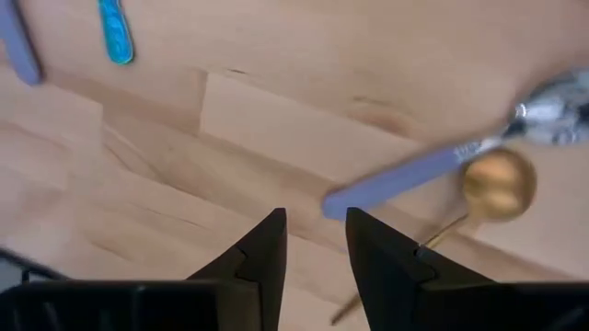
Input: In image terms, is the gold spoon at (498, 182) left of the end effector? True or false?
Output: false
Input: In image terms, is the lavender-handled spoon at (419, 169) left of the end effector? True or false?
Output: false
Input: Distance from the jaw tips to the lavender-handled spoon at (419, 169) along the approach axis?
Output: 6 cm
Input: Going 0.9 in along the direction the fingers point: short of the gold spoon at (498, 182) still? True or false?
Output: true
